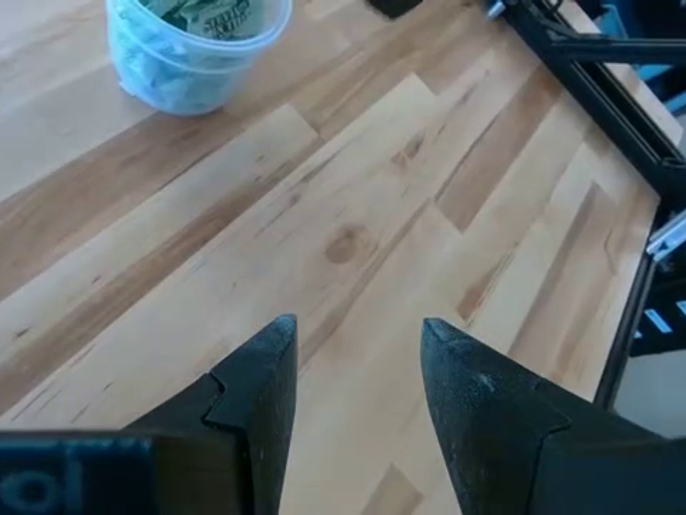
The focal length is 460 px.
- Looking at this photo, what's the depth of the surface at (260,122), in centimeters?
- 34.0 cm.
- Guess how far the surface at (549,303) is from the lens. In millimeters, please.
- 423 mm.
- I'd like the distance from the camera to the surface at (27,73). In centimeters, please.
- 27.0 cm.
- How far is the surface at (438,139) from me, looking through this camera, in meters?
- 0.429 m.
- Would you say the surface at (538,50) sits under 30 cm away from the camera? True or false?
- False.
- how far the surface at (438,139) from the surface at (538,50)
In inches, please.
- 9.9 in.
